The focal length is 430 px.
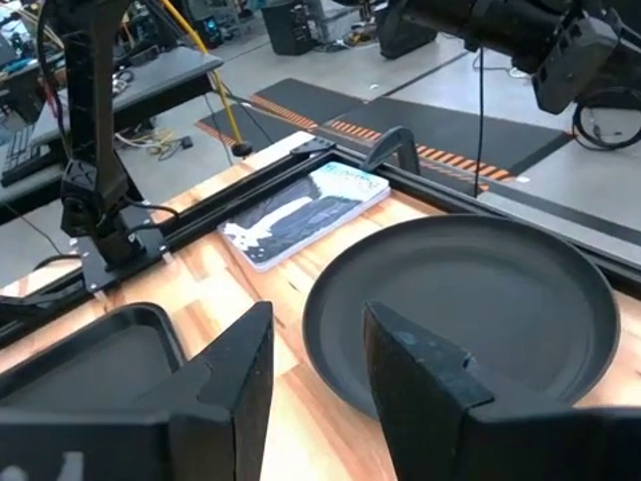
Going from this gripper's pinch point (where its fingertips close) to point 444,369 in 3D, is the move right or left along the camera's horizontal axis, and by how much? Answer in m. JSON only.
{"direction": "right", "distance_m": 0.019}

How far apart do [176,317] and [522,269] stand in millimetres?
382

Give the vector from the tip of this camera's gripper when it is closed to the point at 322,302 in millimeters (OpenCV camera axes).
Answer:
(0, 43, 324)

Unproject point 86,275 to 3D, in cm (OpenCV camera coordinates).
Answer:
(-34.1, 5.1, 59.8)

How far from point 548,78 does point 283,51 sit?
543.2cm

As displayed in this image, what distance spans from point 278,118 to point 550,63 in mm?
3421

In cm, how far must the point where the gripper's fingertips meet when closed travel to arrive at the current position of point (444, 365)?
4.2

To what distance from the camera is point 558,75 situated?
31.5cm

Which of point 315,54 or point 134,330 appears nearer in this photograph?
point 134,330

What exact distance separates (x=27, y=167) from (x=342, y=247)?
2.780 feet

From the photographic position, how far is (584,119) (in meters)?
2.204

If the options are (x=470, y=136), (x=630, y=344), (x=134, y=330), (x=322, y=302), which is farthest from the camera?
(x=470, y=136)

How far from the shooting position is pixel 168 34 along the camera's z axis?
1.301m

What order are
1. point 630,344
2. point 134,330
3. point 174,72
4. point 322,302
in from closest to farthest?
point 630,344, point 322,302, point 134,330, point 174,72

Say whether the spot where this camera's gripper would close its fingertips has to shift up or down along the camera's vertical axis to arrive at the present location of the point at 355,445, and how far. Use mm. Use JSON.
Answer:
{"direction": "down", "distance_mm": 139}

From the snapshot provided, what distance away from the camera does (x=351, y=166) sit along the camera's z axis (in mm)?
681

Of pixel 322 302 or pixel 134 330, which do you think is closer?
pixel 322 302

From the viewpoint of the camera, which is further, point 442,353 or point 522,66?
point 522,66

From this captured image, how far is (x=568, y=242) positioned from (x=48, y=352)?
0.575m

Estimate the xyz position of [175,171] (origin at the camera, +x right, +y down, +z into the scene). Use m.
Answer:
(-1.120, -0.531, 3.252)

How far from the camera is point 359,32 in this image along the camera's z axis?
4.828 metres

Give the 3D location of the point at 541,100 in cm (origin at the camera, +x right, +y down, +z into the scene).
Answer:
(16.0, -10.2, 32.8)

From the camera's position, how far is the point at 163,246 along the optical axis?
611 mm

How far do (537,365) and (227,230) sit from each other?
42.6cm

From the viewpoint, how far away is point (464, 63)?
3437mm

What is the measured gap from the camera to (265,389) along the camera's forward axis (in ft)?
0.283

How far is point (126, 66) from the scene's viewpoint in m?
1.240
